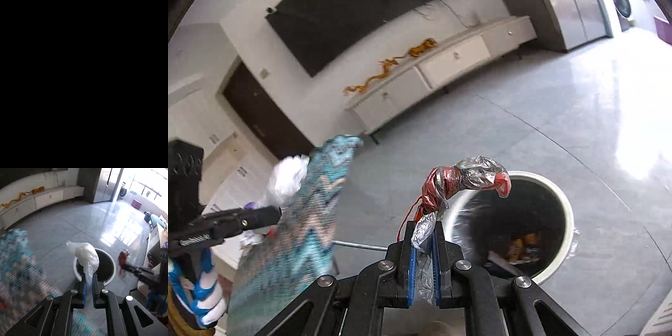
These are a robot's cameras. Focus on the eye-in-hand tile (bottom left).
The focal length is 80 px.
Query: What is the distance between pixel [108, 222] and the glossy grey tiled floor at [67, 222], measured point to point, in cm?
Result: 64.3
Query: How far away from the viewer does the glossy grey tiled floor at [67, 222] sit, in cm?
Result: 105.8
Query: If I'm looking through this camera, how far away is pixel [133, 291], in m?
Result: 0.558
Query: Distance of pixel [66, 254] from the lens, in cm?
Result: 75.2
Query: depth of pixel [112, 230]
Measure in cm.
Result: 108.9
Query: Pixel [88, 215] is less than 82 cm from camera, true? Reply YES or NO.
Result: NO
